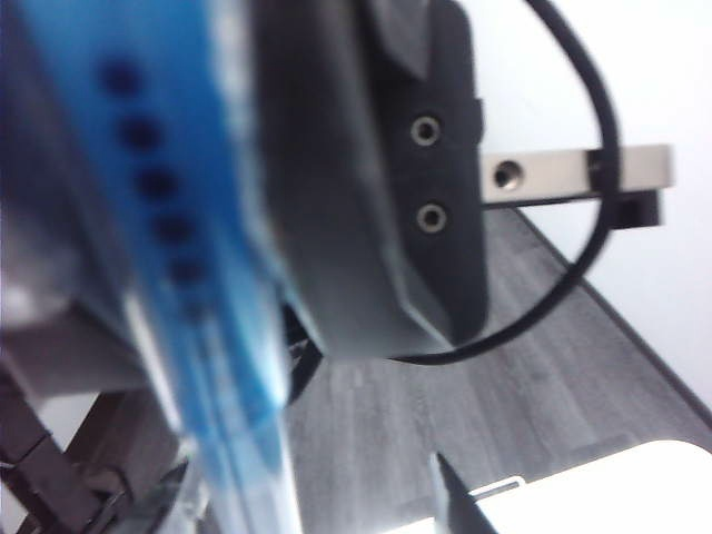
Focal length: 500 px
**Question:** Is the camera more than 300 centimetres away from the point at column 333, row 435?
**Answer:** No.

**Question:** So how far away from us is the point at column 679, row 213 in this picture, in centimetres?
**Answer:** 120.6 centimetres.

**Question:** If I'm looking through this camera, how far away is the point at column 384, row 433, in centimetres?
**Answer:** 172.1 centimetres.

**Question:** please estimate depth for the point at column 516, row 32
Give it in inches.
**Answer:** 72.4 inches.

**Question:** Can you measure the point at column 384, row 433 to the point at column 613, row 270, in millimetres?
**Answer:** 925 millimetres.

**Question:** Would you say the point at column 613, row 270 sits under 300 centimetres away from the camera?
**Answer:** Yes.

